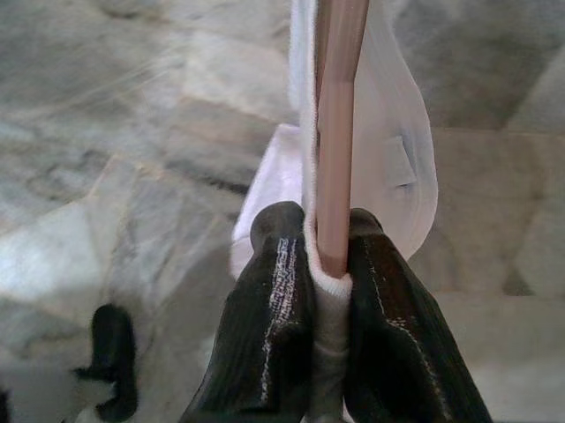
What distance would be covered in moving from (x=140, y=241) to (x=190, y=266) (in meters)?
0.104

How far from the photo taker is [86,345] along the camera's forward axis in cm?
62.6

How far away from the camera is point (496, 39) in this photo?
0.822m

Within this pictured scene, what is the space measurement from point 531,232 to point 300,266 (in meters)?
0.781

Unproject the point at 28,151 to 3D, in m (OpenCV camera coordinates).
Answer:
(-0.498, -0.111, 0.694)

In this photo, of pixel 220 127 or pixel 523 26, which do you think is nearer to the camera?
pixel 220 127

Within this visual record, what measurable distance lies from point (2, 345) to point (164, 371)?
11.47 inches

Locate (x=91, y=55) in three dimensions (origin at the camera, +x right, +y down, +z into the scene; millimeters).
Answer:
(-412, -326, 761)

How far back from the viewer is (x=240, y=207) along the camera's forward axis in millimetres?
668

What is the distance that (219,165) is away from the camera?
684mm

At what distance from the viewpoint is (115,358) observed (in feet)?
1.903

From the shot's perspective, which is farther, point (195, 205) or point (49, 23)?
point (49, 23)

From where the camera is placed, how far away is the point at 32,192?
0.676 m

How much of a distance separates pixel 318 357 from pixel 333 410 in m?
0.011

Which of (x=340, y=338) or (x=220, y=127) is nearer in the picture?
(x=340, y=338)

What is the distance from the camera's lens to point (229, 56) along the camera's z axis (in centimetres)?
73.4

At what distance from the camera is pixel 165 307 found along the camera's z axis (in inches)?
25.03
